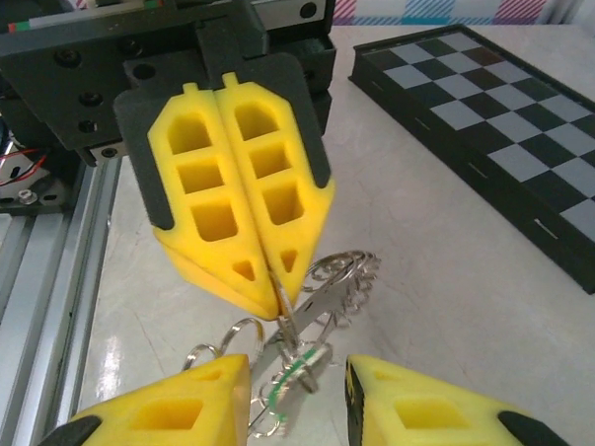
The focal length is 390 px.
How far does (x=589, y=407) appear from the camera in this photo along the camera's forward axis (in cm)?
25.7

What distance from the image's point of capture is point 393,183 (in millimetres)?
383

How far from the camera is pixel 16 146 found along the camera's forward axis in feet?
1.19

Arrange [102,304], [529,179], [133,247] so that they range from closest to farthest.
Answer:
[102,304] < [133,247] < [529,179]

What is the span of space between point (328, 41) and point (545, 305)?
0.28 meters

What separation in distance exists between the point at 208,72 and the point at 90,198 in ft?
0.95

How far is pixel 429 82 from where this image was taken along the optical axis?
17.04 inches

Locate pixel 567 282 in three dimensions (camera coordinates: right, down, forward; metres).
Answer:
(0.224, 0.049, 0.320)

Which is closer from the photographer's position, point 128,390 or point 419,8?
point 128,390

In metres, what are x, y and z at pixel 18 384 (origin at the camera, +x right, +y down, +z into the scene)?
(-0.178, 0.103, 0.241)

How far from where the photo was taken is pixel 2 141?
1.242 feet

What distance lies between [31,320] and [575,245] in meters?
0.41

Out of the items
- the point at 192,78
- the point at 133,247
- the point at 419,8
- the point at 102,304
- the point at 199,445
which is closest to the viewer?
the point at 199,445

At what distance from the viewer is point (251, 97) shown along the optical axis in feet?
0.34

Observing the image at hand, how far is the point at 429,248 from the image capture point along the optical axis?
1.095ft

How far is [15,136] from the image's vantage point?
0.35 meters

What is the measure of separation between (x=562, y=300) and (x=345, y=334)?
0.593ft

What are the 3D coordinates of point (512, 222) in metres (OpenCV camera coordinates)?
(0.196, 0.000, 0.354)

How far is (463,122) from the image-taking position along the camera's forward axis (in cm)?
38.7

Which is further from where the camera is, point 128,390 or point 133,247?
point 133,247

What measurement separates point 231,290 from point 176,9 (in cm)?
8.2

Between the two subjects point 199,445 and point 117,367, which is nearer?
point 199,445

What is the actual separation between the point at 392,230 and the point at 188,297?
0.18 m
